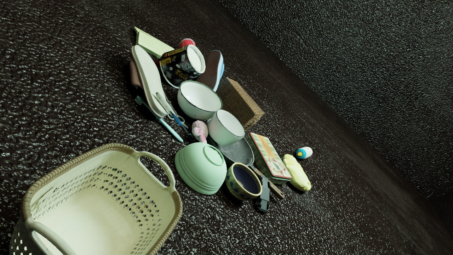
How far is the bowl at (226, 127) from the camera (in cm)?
100.5
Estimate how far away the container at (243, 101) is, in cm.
124.6
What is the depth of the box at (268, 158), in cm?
118.1
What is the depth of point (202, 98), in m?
1.026
